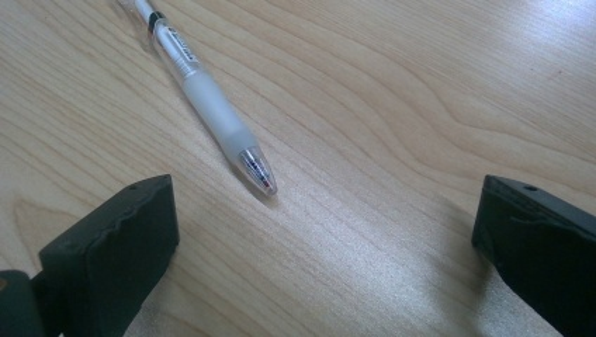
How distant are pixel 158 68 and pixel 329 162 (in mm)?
84

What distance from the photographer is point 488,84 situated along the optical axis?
124 mm

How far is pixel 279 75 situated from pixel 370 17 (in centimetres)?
5.5

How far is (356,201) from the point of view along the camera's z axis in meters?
0.10

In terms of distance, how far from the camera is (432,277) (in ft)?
0.30

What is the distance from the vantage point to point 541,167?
0.11 m

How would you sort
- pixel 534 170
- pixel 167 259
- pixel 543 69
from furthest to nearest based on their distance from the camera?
pixel 543 69, pixel 534 170, pixel 167 259

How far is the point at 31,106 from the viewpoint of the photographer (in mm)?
120

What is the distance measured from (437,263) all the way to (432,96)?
0.07m

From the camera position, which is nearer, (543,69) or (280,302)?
(280,302)

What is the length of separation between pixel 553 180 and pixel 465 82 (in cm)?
4.8

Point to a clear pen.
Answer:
(204, 90)

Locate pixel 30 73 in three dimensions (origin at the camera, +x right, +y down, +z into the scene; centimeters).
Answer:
(-11.2, -4.0, 12.8)

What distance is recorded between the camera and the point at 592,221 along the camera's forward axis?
0.06 meters

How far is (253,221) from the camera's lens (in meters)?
0.10

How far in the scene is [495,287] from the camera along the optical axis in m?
0.09

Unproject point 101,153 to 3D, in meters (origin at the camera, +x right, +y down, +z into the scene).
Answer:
(-0.071, -0.005, 0.111)
